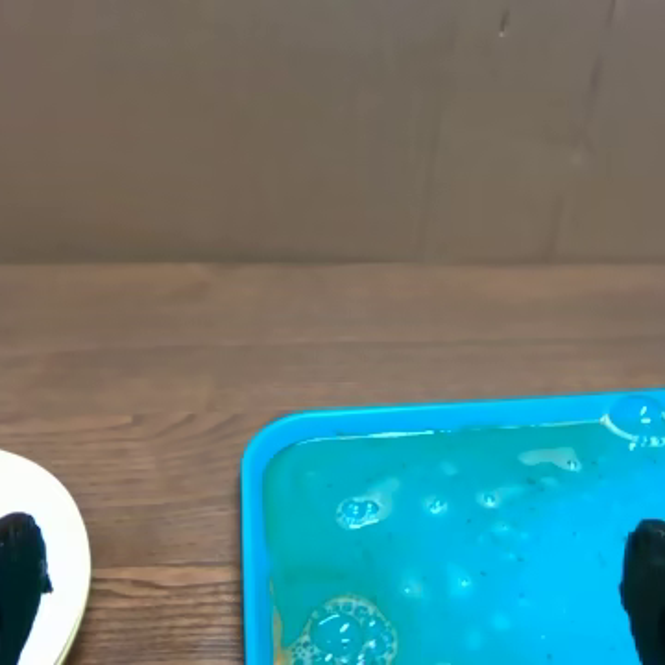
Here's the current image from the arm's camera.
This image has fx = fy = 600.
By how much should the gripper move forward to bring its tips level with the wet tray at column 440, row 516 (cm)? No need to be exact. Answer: The wet tray at column 440, row 516: 17 cm.
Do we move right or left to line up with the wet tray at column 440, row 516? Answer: Going by the photo, right.
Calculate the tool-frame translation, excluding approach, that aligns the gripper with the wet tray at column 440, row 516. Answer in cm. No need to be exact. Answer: The gripper should go 6 cm right and 16 cm down.
